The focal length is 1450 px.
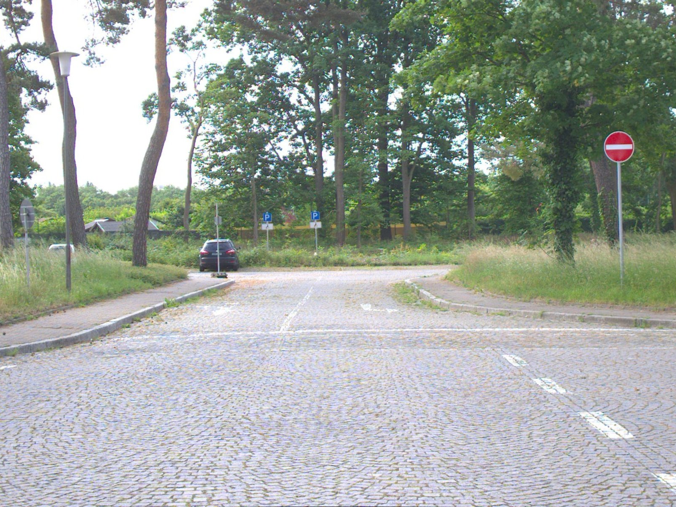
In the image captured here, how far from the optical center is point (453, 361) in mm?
17282

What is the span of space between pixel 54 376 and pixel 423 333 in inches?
311

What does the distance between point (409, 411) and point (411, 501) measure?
419 cm

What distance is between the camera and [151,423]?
11.6m

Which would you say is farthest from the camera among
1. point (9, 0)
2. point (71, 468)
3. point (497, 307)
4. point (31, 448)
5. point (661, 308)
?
point (9, 0)

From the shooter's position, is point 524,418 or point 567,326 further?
point 567,326

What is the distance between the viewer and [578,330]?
75.7ft

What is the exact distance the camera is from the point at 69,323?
25.5 meters

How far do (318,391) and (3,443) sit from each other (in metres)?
3.98

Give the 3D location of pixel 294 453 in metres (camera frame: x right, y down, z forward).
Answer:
(-0.30, 1.36, 9.92)

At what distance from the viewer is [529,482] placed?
28.7ft

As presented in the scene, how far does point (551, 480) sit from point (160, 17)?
48.9 m

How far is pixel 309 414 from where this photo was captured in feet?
39.9

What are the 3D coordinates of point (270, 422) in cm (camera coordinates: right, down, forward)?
(-55, 135, 1167)

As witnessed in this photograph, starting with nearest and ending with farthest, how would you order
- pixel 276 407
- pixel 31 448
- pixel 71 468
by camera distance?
1. pixel 71 468
2. pixel 31 448
3. pixel 276 407

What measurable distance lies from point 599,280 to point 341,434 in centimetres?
2030

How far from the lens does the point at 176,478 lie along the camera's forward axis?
9022 millimetres

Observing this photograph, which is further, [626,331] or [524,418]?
[626,331]

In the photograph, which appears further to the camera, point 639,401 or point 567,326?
point 567,326

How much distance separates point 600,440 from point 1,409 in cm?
544

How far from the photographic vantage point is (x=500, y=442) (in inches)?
408

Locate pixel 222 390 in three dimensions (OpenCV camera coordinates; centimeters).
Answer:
(-111, 131, 1397)

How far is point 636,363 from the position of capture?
16775 mm
